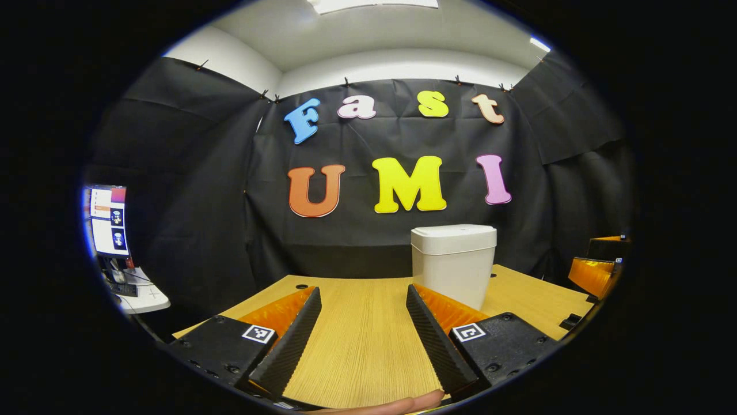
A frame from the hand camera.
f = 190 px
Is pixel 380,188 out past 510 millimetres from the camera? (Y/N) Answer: Y.
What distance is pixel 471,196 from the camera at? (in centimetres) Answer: About 84 centimetres.
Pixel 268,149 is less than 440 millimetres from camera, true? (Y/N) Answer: N.
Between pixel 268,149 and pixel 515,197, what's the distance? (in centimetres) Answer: About 140 centimetres.
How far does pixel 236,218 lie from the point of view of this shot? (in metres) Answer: About 0.79 metres.
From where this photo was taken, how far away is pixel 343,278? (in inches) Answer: About 32 inches.
